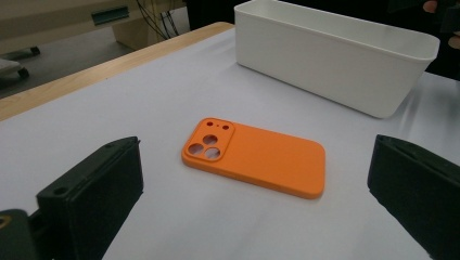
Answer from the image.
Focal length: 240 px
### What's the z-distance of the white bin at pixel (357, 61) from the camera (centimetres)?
29.4cm

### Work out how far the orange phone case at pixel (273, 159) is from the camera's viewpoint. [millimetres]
252mm

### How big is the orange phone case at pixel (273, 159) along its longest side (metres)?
0.148m

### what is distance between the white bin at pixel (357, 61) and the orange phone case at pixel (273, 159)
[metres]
0.169m

